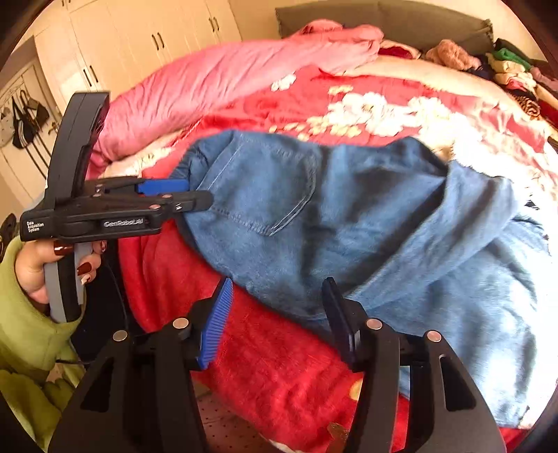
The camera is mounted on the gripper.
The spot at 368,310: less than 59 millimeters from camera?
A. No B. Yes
A
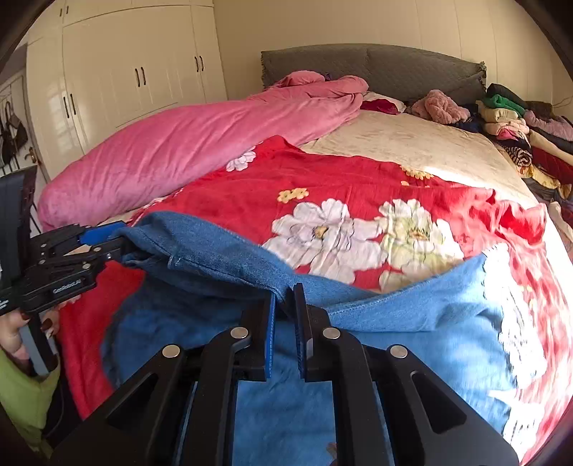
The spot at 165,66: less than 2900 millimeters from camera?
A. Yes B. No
A
